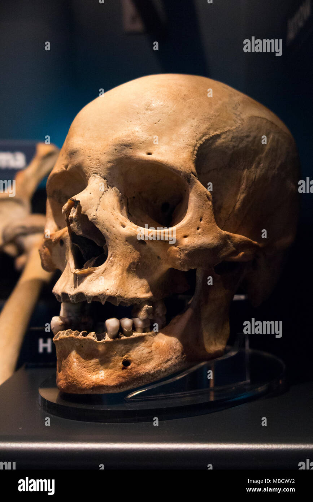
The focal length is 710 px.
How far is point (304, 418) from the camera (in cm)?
42.1
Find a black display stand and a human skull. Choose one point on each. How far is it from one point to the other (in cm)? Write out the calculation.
Black display stand: at (177, 389), depth ≈ 43.2 cm
Human skull: at (176, 192), depth ≈ 45.9 cm
Offset in the image plane ≈ 12.2 cm
Depth offset = 45.9 − 43.2 = 2.7 cm
Straight-line distance = √(offset in the image plane² + depth offset²) = √(12.2² + 2.7²) = 12.5 cm
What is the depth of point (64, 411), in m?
0.421
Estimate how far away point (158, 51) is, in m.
0.538
